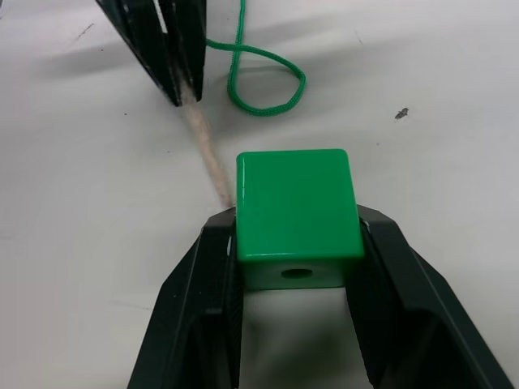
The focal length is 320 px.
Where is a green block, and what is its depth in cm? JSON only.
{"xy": [296, 207], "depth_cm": 6.9}
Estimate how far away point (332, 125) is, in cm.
11.9
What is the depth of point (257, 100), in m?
0.12
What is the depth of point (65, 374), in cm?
8.1
